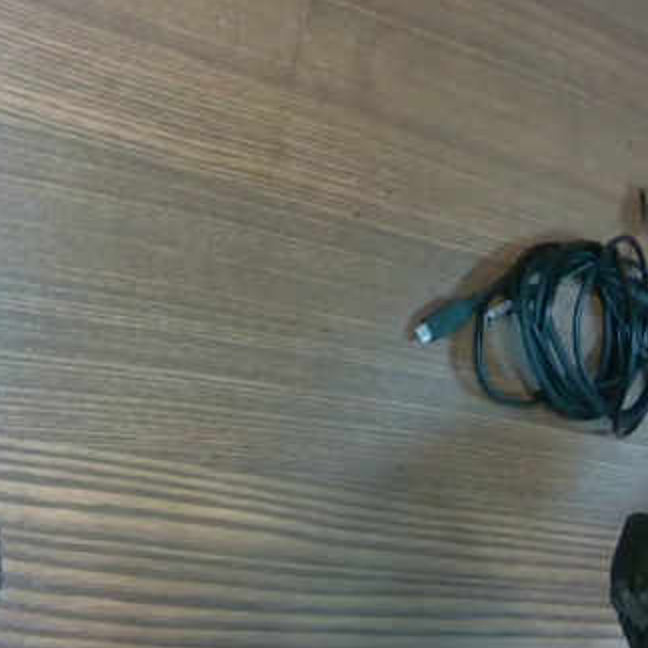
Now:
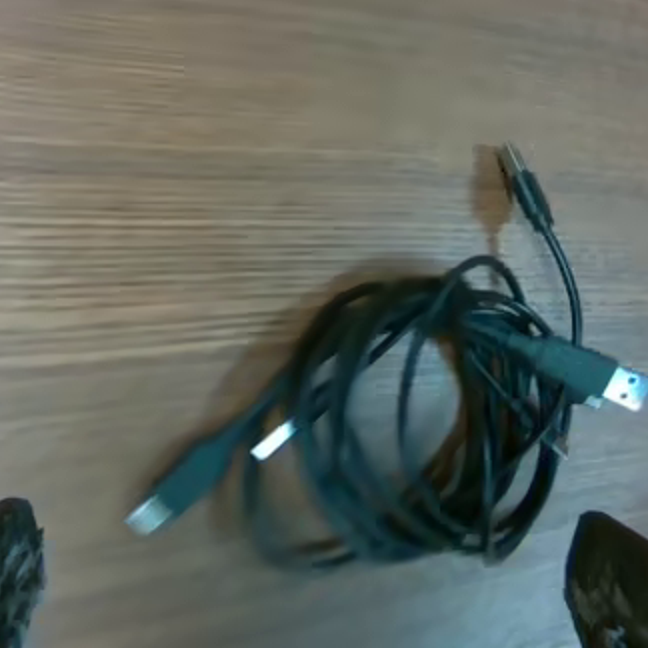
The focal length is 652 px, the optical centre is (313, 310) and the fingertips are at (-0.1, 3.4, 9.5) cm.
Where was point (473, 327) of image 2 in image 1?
[615, 283]
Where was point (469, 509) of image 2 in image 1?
[608, 392]
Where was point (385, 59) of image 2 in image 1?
[581, 116]
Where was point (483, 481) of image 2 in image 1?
[619, 375]
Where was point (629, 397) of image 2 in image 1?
out of view
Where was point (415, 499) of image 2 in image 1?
[581, 373]
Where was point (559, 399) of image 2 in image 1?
out of view
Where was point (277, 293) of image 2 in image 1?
[505, 231]
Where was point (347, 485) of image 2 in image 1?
[542, 349]
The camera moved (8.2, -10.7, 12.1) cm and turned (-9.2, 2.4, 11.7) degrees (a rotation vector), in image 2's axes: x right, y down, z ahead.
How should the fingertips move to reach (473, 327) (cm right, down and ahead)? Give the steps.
Match in image 1: (615, 283)
Lens distortion: small
Without the rotation = (615, 283) rotated by (9.2, -2.4, -11.7) degrees = (568, 120)
Disparity in y = 120 − 327 = -207 px
Pixels from centre = 120 − 310 = -190 px
Depth = (focal length × move down − pixels from centre × move ahead) / disparity = (652 × (-10.7) − (-190) × 12.1) / (-207) = (-6976.4 − (-2299)) / (-207) = -4677.4 / (-207) = 22.6 cm
Right of the camera = (x − centre x) × depth / focal length = (473 − 313) × 22.6 / 652 = 5.5 cm
Down from the camera = (y − centre y) × depth / focal length = (327 − 310) × 22.6 / 652 = 0.6 cm
From the fingertips = (right, down, depth) − fingertips = (5.5, 0.6, 22.6) − (-0.1, 3.4, 9.5) = (5.6, -2.8, 13.1) cm
If I closed now, would that point be between the fingertips? no
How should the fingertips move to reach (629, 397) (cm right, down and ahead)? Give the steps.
Match in image 1: out of view, so can't triangulate
Estimated depth ≈ 21.8 cm
Right of the camera = (x − centre x) × depth / focal length = (629 − 313) × 21.8 / 652 = 10.6 cm
Down from the camera = (y − centre y) × depth / focal length = (397 − 310) × 21.8 / 652 = 2.9 cm
From the fingertips = (right, down, depth) − fingertips = (10.6, 2.9, 21.8) − (-0.1, 3.4, 9.5) = (10.7, -0.5, 12.3) cm
If I closed now, would that point be between the fingertips? no
